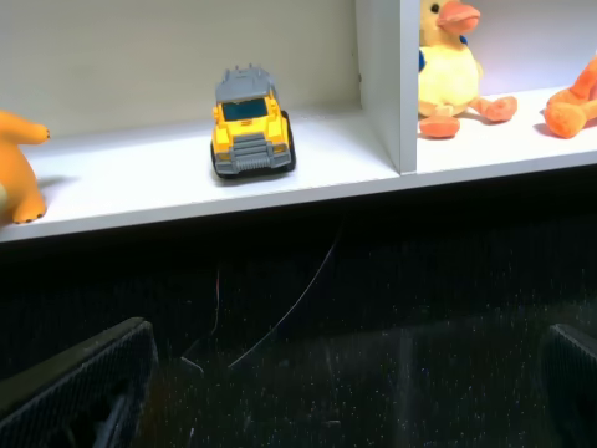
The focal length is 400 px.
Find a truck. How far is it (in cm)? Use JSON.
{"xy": [251, 147], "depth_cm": 29.2}
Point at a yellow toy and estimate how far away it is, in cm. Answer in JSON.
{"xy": [450, 70], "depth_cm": 34.1}
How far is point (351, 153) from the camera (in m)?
0.34
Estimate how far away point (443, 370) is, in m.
0.27
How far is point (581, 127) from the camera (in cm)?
32.6
